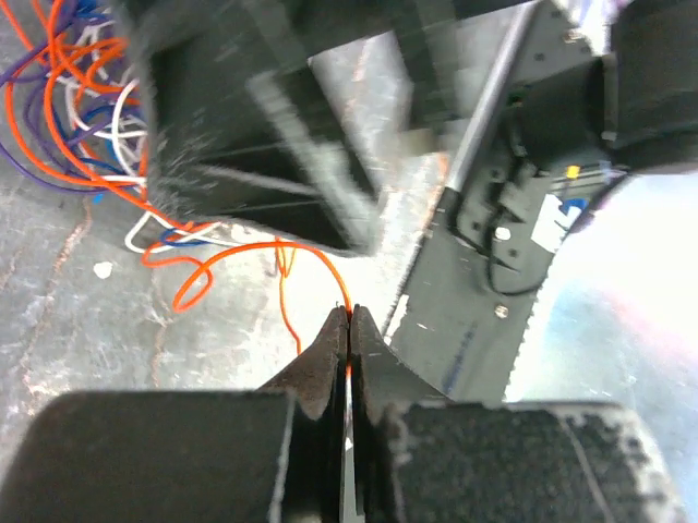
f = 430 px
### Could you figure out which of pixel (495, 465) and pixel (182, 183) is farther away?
Pixel (182, 183).

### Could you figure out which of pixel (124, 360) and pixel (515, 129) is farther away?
Pixel (515, 129).

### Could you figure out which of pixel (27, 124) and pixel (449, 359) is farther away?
Pixel (449, 359).

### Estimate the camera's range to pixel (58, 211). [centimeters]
18.2 cm.

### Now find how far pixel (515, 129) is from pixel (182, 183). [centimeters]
23.7 cm.

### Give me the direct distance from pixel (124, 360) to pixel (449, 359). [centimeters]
19.1 cm.

